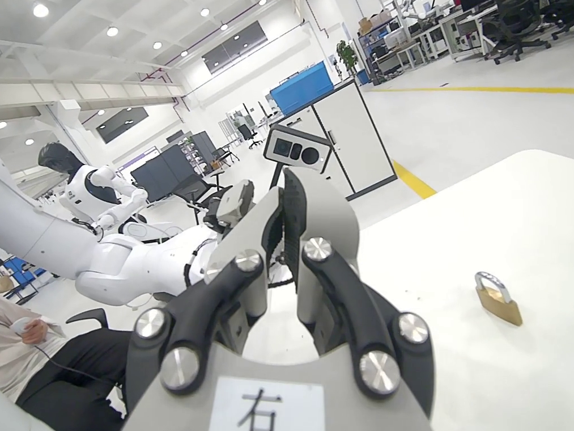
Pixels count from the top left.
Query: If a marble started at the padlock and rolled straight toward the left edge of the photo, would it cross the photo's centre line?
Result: yes
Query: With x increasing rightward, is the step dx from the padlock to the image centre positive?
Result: no
